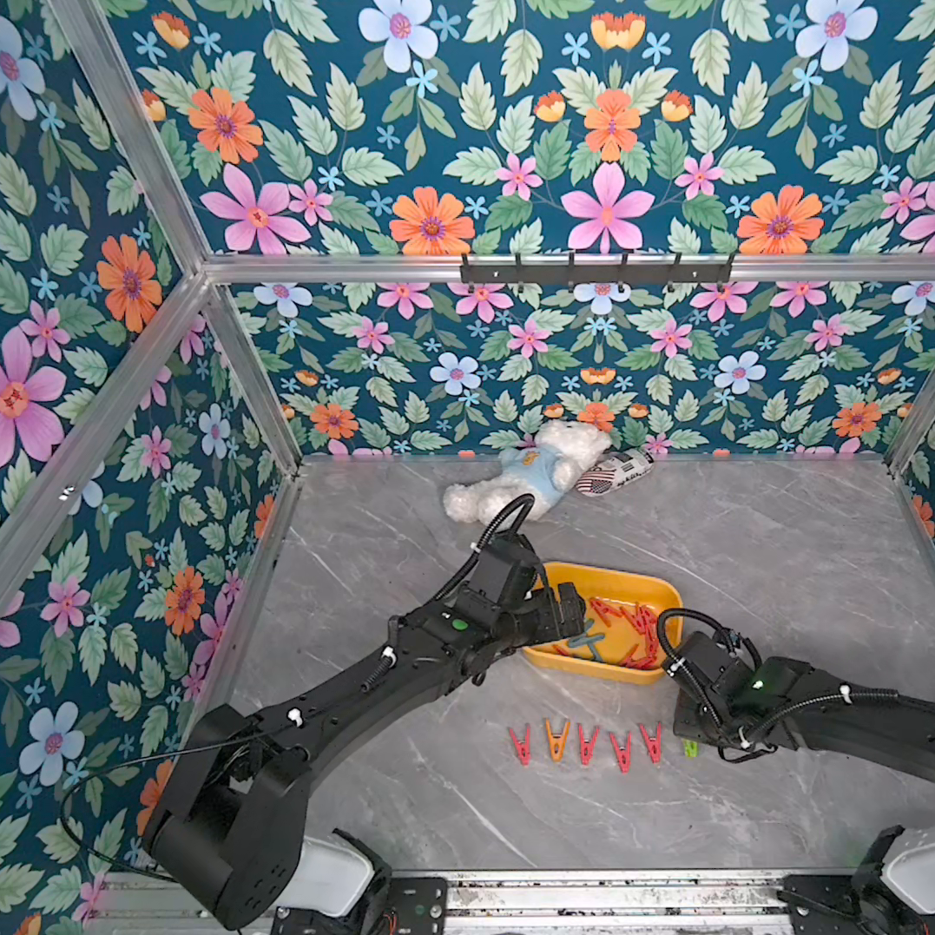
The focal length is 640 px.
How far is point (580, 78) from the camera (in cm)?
77.0
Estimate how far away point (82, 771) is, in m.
0.751
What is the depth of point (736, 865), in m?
0.789
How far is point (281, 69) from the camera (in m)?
0.763
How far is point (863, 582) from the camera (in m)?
1.051
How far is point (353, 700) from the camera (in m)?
0.507
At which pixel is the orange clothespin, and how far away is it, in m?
(556, 740), 0.874 m
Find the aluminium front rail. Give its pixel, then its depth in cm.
(484, 914), 76.4 cm
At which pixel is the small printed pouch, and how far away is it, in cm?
(612, 471), 116.2 cm
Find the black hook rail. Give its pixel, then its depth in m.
(571, 273), 0.939 m
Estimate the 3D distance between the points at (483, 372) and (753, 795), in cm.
78.5
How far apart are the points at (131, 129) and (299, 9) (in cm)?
26.8
